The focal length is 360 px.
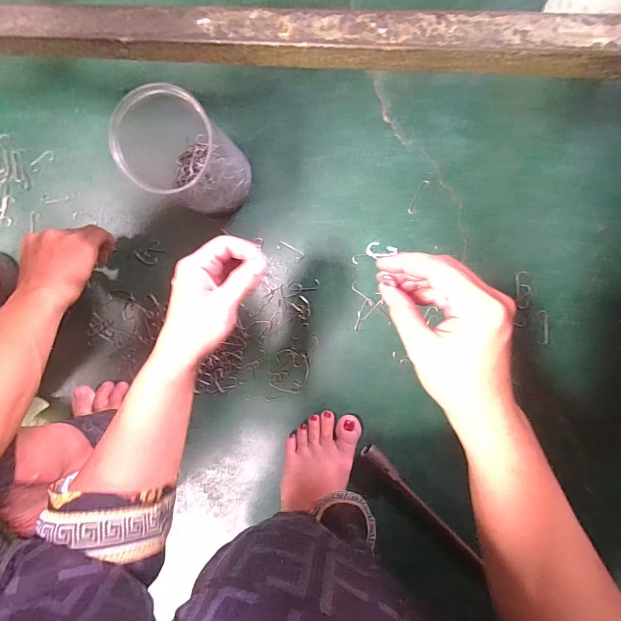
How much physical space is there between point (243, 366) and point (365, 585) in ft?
1.09

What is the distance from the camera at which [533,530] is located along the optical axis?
216 mm

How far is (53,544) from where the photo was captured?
242mm

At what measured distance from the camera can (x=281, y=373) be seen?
1.560 ft

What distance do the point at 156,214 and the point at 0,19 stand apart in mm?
223

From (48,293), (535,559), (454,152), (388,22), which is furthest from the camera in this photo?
(454,152)

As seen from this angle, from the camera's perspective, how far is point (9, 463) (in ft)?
1.03

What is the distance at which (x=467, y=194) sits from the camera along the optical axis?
1.400 feet

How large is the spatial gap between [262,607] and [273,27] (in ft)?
1.27

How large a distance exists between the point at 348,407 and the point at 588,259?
0.33m

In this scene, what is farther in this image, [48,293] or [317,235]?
[317,235]

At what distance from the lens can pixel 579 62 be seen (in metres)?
0.27

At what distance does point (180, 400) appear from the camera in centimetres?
29.6

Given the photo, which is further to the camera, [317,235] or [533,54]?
[317,235]

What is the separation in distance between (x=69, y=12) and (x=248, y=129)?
201 mm

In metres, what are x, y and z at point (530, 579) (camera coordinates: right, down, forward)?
(0.133, 0.162, 0.216)

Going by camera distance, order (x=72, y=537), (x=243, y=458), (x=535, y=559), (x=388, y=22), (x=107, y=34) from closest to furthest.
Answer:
(x=535, y=559) → (x=72, y=537) → (x=388, y=22) → (x=107, y=34) → (x=243, y=458)

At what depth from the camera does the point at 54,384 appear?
53.0cm

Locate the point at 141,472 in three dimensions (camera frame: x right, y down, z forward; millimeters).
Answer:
(-130, 125, 275)

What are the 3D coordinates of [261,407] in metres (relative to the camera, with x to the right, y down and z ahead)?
(-0.066, 0.132, 0.485)

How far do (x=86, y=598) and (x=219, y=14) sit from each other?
42.1cm

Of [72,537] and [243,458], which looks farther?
[243,458]

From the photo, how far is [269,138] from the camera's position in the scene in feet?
1.51
